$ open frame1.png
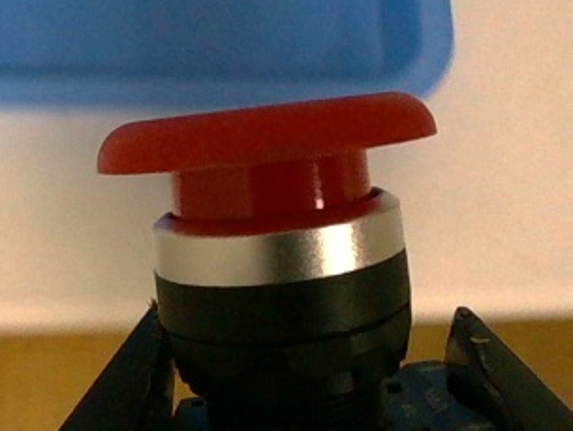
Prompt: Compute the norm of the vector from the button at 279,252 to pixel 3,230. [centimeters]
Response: The direct distance between the button at 279,252 and pixel 3,230 works out to 25.5 centimeters.

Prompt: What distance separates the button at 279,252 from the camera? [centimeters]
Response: Along the camera's viewing axis, the button at 279,252 is 7.6 centimeters out.

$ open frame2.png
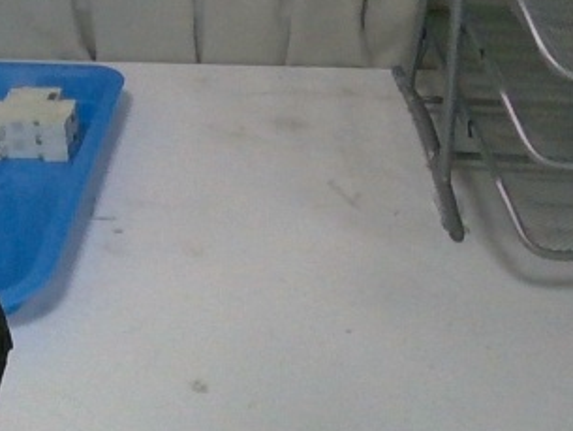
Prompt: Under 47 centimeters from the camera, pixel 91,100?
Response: No

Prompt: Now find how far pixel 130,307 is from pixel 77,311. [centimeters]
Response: Between pixel 77,311 and pixel 130,307, the distance is 3.3 centimeters.

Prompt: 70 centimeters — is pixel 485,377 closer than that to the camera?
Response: Yes

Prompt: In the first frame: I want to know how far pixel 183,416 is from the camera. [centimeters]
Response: The camera is separated from pixel 183,416 by 8.7 centimeters.

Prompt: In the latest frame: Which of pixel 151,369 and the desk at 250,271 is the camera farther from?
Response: Of pixel 151,369 and the desk at 250,271, the more remote from the camera is the desk at 250,271.

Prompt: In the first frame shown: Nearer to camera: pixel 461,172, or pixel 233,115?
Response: When pixel 461,172 and pixel 233,115 are compared by distance to the camera, the closer is pixel 233,115.

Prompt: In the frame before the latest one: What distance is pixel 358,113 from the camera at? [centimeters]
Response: As far as I can tell, pixel 358,113 is 7.8 centimeters from the camera.

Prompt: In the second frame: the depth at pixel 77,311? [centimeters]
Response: Along the camera's viewing axis, pixel 77,311 is 47.6 centimeters out.

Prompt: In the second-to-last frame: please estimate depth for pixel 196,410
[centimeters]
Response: Measured from the camera, pixel 196,410 is 8.8 centimeters away.

